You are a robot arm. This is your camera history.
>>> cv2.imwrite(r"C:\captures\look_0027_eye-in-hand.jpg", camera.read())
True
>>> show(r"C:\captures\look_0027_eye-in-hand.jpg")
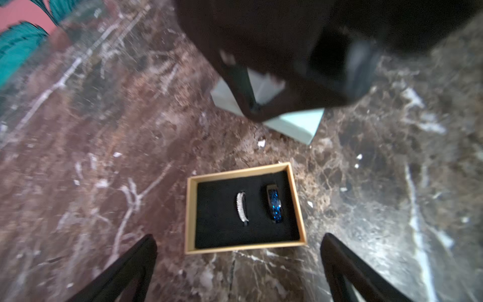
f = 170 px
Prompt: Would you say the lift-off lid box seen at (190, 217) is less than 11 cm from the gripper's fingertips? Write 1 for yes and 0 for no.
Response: 1

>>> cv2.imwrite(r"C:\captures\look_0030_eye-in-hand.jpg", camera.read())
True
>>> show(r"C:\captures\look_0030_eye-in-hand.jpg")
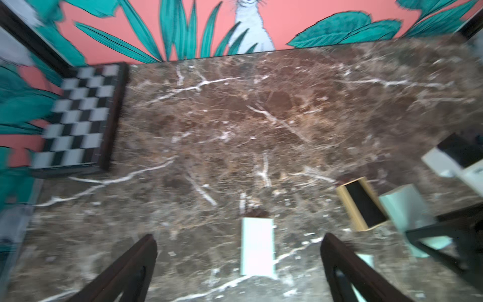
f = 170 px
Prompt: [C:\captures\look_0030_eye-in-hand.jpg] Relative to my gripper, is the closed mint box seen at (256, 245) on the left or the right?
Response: right

